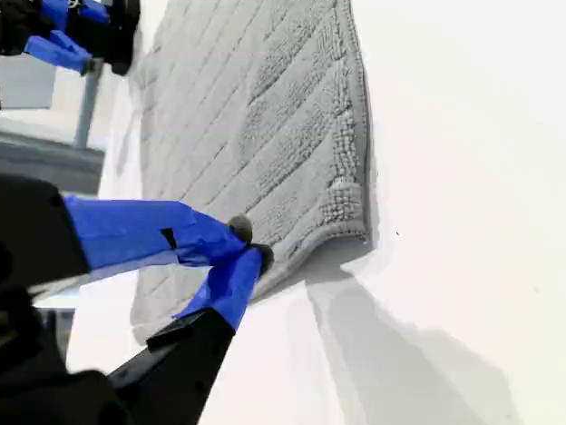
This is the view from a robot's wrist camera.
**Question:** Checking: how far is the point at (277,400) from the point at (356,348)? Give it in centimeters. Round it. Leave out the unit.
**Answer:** 5

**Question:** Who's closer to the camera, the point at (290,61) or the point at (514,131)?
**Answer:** point at (514,131)

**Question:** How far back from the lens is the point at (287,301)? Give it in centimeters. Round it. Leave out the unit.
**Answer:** 16

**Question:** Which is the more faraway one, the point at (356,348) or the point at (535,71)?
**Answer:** point at (356,348)

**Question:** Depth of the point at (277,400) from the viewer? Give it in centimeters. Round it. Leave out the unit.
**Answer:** 16

